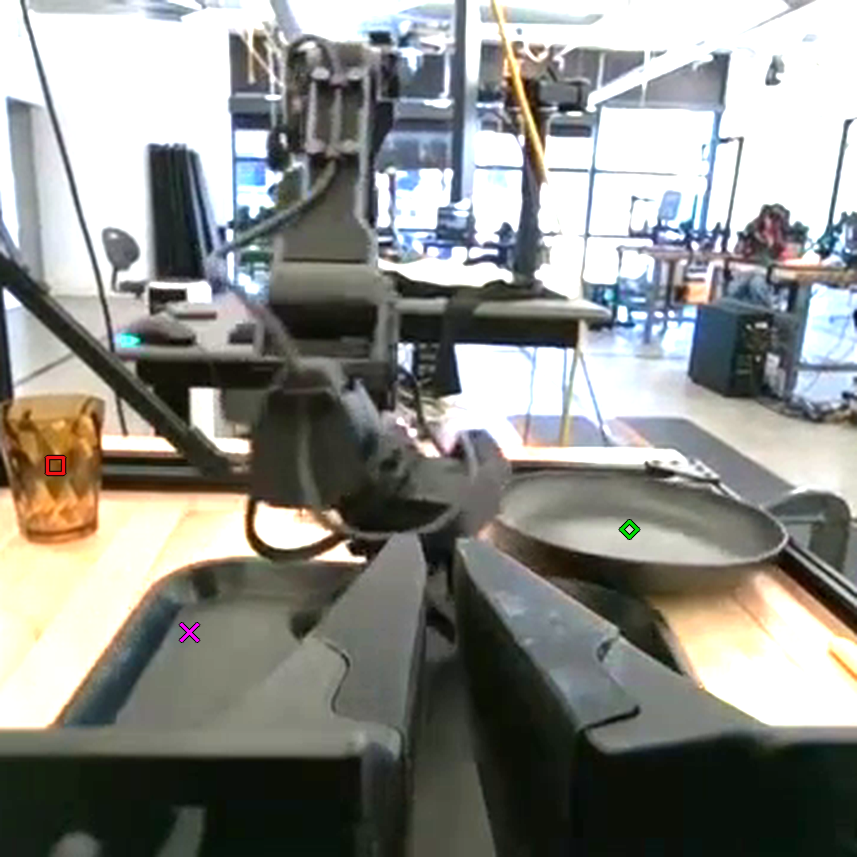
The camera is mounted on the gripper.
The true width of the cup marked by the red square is 7.6 centimetres.
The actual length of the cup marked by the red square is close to 12.9 centimetres.
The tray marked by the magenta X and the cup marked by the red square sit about 21.3 centimetres from each other.
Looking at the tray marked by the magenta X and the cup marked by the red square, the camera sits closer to the tray.
